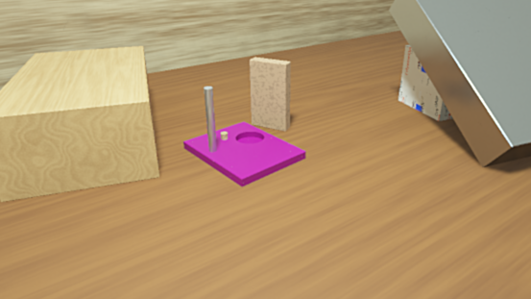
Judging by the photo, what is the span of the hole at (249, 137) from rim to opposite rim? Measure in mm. 31
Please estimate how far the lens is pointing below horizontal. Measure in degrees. 27
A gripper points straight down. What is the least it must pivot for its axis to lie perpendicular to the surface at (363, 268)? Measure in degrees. 0
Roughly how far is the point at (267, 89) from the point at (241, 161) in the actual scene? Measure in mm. 106
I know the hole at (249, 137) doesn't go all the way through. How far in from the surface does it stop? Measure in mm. 7
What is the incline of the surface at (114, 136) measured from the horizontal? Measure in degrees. 90
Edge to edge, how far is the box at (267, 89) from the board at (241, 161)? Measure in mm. 12
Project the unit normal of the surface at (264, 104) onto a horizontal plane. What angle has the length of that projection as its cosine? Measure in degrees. 0
